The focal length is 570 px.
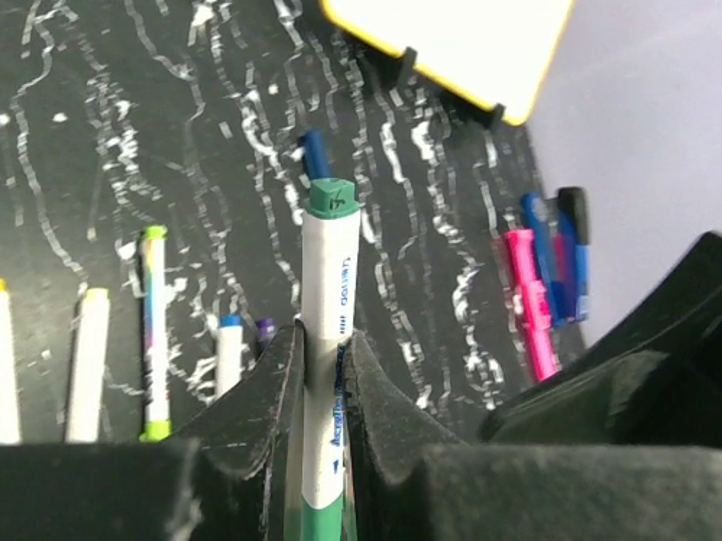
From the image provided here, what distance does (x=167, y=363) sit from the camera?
0.950ft

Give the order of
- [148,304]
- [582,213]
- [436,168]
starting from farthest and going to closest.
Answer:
[582,213], [436,168], [148,304]

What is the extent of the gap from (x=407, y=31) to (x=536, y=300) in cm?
29.4

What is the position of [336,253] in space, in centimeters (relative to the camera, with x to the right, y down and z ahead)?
(-0.6, -0.4, 12.8)

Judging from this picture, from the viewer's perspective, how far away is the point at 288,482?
9.2 cm

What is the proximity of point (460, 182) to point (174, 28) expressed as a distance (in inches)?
11.99

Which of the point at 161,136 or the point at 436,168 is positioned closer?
the point at 161,136

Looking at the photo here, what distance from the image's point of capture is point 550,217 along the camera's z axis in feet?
2.159

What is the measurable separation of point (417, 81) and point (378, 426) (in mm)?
494

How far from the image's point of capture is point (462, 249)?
52.8cm

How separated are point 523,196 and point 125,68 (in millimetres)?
461

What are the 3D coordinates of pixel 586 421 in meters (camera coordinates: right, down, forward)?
(0.087, 0.058, 0.221)

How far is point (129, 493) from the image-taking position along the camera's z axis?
0.105ft

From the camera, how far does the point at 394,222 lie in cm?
46.0

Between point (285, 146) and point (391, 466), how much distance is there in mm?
344

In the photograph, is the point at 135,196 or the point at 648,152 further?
the point at 648,152

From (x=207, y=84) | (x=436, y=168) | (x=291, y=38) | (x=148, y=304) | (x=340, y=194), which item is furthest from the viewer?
(x=436, y=168)

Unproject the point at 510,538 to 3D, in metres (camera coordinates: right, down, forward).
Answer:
(0.008, 0.015, 0.031)

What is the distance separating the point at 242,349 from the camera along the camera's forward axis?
0.326 m

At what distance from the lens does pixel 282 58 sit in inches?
15.98

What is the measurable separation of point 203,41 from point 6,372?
233mm

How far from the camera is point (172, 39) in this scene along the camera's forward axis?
13.31 inches
